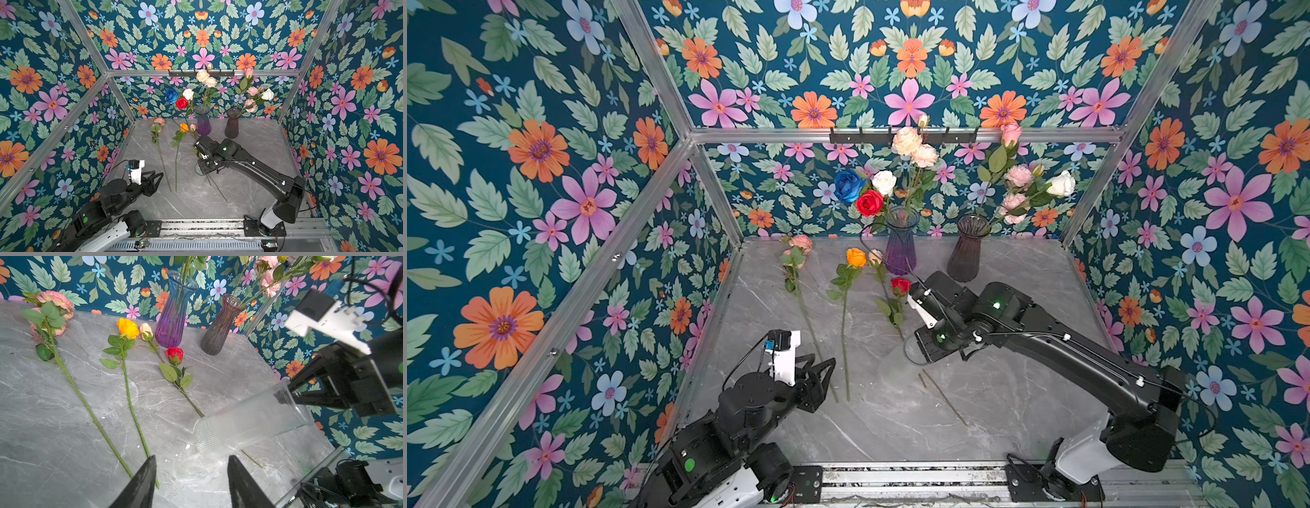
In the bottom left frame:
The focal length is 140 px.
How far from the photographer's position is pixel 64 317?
15.48 inches

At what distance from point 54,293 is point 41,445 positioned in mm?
372

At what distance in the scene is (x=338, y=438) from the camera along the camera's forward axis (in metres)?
0.622

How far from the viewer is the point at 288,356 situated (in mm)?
770

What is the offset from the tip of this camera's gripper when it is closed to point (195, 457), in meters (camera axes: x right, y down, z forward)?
(0.006, 0.124, 0.260)

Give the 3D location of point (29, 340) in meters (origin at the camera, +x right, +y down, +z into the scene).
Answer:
(-0.435, -0.109, 0.372)

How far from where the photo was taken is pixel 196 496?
0.306 m

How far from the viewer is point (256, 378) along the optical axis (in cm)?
67.6

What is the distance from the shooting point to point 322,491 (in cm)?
39.1

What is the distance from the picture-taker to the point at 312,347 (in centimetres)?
67.8

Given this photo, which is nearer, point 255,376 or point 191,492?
point 191,492

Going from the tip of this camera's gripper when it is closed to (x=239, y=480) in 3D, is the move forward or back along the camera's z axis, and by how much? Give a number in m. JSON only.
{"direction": "back", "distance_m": 0.021}

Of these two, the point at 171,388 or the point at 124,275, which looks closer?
the point at 171,388

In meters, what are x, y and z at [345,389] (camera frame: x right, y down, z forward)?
(0.188, 0.007, 0.173)

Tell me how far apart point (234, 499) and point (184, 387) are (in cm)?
39.9

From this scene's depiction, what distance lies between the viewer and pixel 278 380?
2.450 feet

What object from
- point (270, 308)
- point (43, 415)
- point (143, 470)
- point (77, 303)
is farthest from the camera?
point (270, 308)

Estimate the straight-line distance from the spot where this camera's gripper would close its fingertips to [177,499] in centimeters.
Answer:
26.5

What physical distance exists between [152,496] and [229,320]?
577mm

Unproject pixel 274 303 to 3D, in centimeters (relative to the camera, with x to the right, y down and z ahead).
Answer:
(47.1, -43.2, 81.5)

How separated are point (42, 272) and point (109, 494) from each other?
2.005 feet

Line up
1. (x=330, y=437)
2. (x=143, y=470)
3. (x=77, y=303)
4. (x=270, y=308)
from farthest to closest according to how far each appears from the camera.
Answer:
1. (x=270, y=308)
2. (x=330, y=437)
3. (x=77, y=303)
4. (x=143, y=470)

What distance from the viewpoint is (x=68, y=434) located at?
0.942 ft

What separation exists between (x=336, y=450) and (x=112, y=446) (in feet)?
2.685

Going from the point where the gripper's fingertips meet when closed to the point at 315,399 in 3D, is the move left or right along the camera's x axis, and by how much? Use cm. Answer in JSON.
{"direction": "right", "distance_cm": 18.1}

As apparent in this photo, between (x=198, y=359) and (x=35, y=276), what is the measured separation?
569 mm
